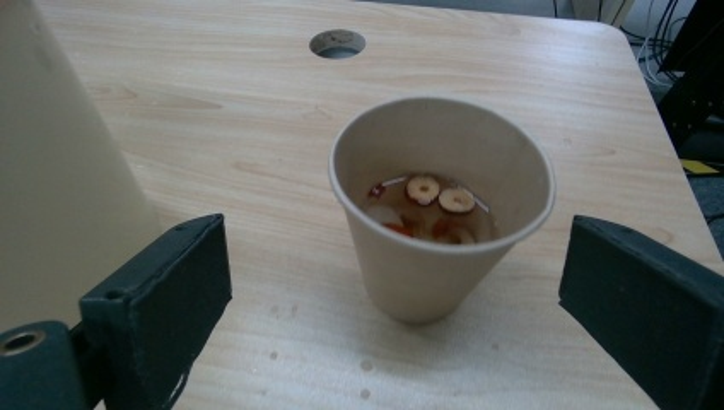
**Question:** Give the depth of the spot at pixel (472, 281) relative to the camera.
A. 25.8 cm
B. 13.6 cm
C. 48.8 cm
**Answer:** B. 13.6 cm

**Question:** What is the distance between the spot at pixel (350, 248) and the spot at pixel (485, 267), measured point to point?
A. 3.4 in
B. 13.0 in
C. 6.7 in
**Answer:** A. 3.4 in

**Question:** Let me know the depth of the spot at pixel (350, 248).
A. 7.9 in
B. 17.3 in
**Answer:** A. 7.9 in

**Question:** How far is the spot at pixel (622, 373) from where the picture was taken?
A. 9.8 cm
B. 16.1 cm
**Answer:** B. 16.1 cm

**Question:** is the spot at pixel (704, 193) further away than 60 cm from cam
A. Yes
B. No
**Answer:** A. Yes

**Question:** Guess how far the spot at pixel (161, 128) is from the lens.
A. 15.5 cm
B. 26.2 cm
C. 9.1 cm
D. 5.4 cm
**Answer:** B. 26.2 cm

